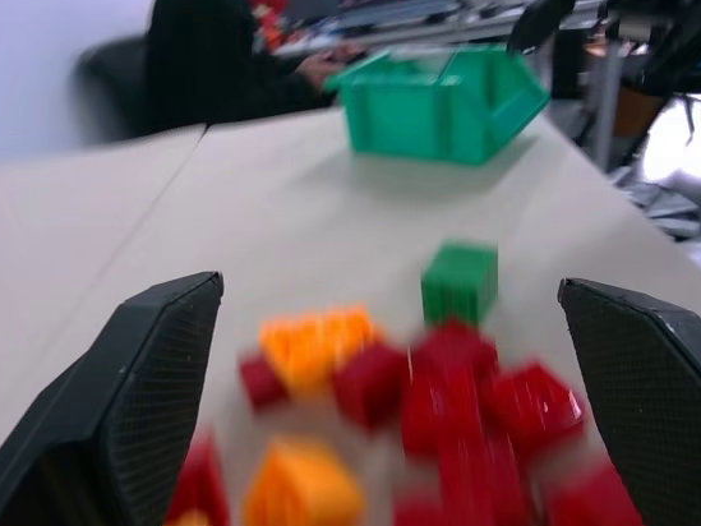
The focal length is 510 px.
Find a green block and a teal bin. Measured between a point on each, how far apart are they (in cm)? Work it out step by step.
Green block: at (459, 284), depth ~ 24.4 cm
Teal bin: at (443, 102), depth ~ 42.0 cm
Difference across the image ~ 14.5 cm
Depth difference = 42.0 - 24.4 = 17.6 cm
Total distance = sqrt(difference across the image**2 + depth difference**2) = sqrt(14.5**2 + 17.6**2) = 22.8 cm
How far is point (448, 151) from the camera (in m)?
0.449
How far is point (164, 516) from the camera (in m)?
0.072
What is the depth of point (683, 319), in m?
0.074
